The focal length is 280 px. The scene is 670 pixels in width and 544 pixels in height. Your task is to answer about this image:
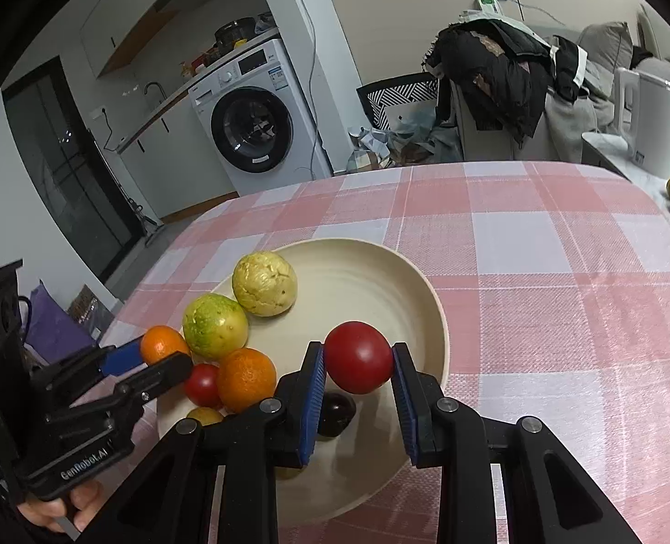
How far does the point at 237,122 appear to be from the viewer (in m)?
1.326

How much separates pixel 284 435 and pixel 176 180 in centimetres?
222.0

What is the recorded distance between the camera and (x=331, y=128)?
1.208 m

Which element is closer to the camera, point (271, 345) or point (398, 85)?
point (271, 345)

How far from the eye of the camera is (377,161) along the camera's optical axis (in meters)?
1.164

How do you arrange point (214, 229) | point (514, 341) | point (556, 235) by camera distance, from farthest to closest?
point (214, 229), point (556, 235), point (514, 341)

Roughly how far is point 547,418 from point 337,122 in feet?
4.376

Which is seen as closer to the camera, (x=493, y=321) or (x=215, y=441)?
(x=215, y=441)

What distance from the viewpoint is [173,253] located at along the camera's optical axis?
0.406 metres

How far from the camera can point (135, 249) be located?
200.2 centimetres

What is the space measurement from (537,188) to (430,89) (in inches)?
59.18

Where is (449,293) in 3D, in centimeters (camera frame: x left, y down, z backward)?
(-7.5, 1.4, -17.4)

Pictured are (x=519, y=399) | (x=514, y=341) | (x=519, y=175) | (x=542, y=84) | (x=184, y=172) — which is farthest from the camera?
(x=184, y=172)

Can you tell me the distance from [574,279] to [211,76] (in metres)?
1.574

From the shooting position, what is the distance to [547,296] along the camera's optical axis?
0.142 meters

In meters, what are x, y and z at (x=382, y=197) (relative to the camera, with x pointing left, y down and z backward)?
(-0.050, -0.080, -0.293)

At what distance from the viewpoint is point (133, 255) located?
198.2 centimetres

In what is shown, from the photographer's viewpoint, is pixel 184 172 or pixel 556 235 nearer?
pixel 556 235

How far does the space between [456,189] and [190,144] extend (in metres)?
1.817

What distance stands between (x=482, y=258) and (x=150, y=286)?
16.77 inches

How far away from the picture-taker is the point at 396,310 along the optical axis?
0.565 feet

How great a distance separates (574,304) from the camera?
0.129 m

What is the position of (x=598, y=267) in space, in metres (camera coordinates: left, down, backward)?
(-0.188, -0.006, -0.136)
